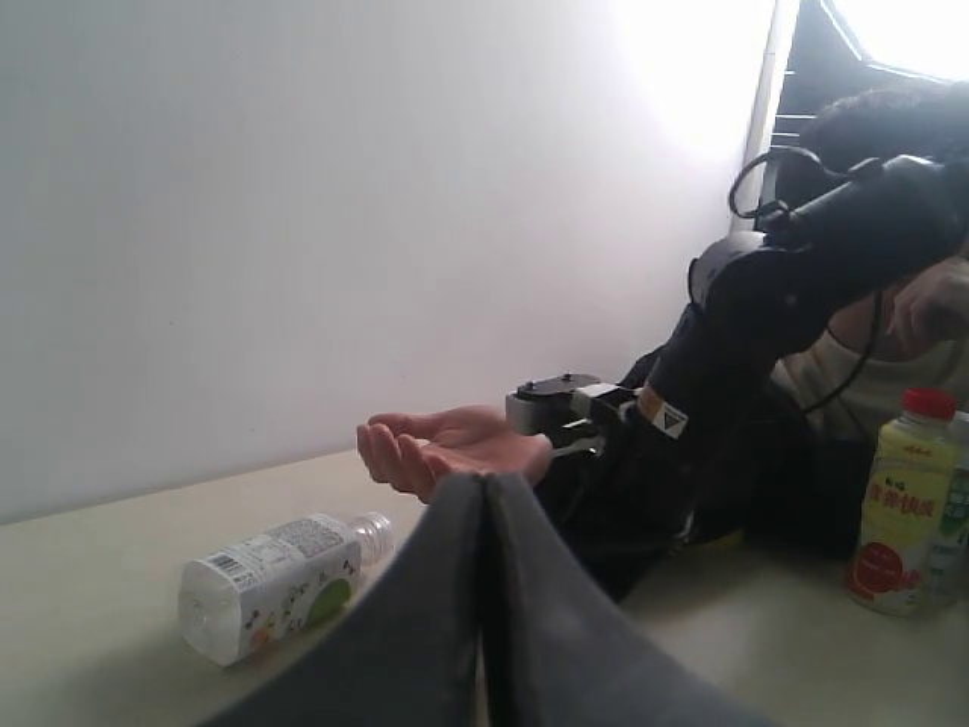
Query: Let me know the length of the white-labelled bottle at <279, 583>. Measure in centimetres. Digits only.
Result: 17.4
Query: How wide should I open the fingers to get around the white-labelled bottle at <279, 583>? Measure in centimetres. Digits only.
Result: 7.1
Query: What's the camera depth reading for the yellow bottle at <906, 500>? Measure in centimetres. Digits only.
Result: 62.2
